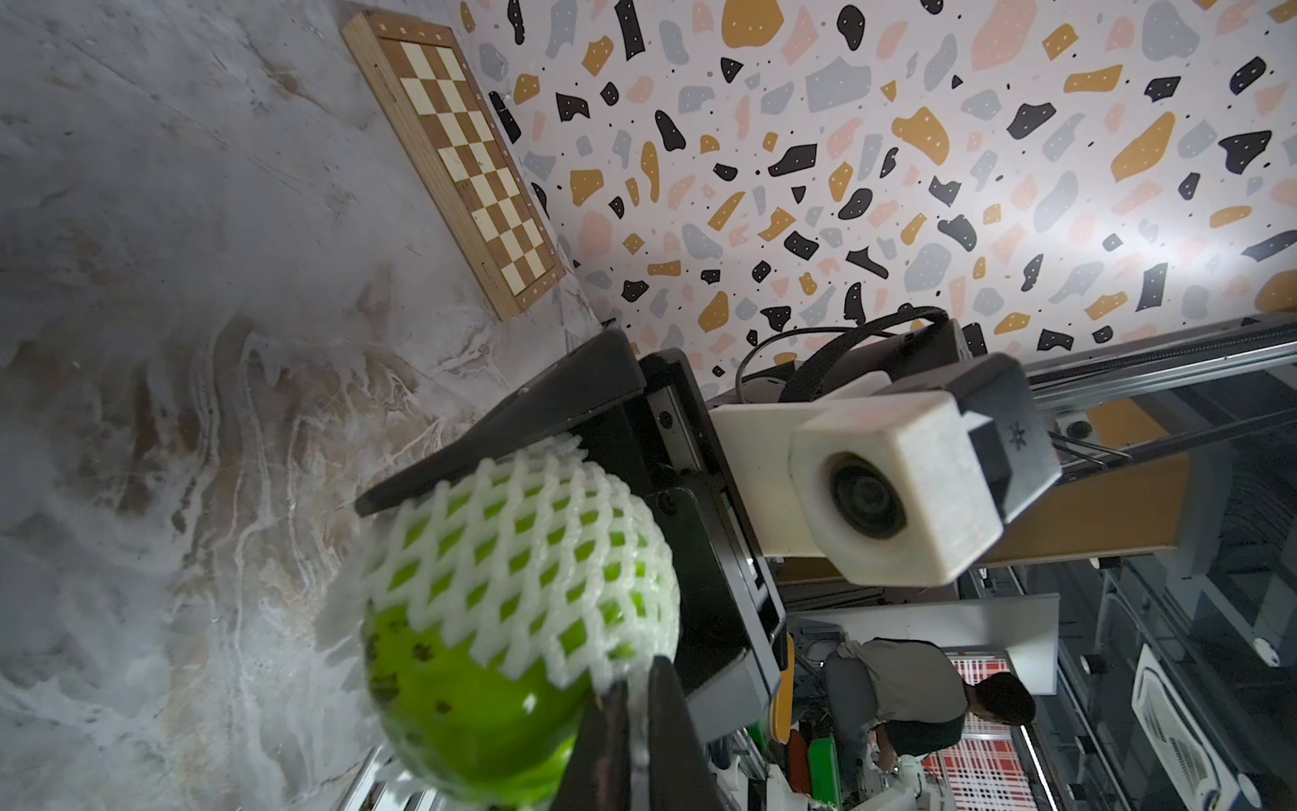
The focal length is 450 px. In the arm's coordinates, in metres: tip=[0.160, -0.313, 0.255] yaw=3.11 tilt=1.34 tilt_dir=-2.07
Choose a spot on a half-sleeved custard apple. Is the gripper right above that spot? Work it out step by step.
Half-sleeved custard apple: at (461, 703)
Going straight down, the gripper lands at: (129, 710)
Error right in the image ≈ -0.019 m (measured parallel to the ground, though from here the point appears right of the landing spot)
Error up in the image ≈ -0.004 m
Image right, in the arm's axes = (cos(yaw), sin(yaw)) = (cos(3.11), sin(3.11)) = (-1.000, 0.032)
Image up, in the arm's axes = (-sin(yaw), cos(yaw)) = (-0.032, -1.000)
Move = error right * image right + error up * image up = -0.019 * (-1.000, 0.032) + (-0.004) * (-0.032, -1.000) = (0.019, 0.003) m
Goal = tip + move = (0.160, -0.313) + (0.019, 0.003) = (0.179, -0.310) m
Distance to move = sqrt(0.019^2 + 0.003^2) = 0.019 m
Lined up (within 0.02 m)? 0.019 < 0.02, so yes
